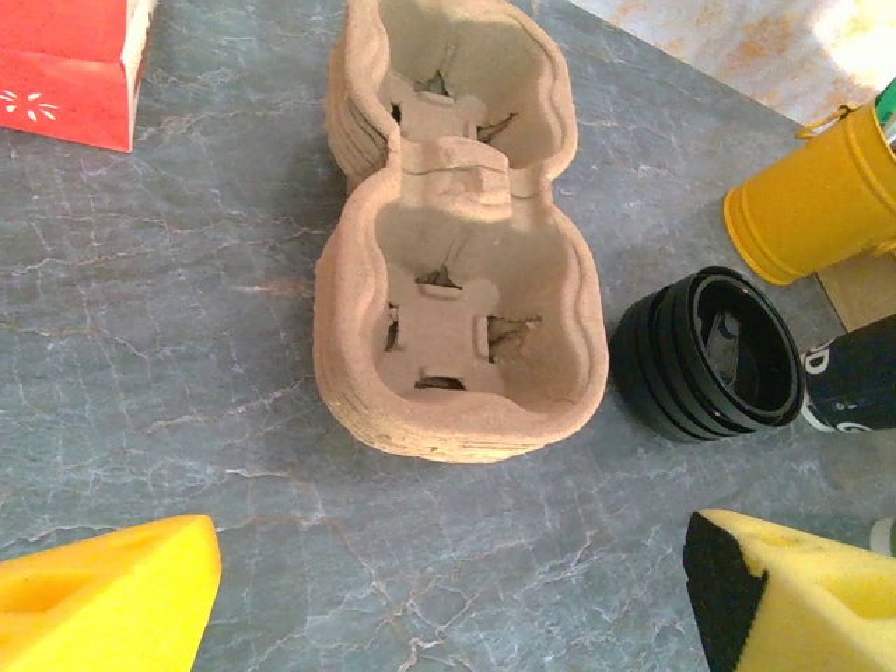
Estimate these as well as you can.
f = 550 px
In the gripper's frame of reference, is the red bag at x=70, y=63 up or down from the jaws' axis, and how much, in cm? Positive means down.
-7.5

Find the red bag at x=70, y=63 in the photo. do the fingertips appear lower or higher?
lower

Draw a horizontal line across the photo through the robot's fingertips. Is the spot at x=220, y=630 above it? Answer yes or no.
no

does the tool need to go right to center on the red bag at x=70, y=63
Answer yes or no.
no

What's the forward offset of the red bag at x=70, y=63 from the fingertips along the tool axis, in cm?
14.0

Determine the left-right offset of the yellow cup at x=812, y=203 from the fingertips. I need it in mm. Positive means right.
259

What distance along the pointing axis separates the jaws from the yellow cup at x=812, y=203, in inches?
12.9

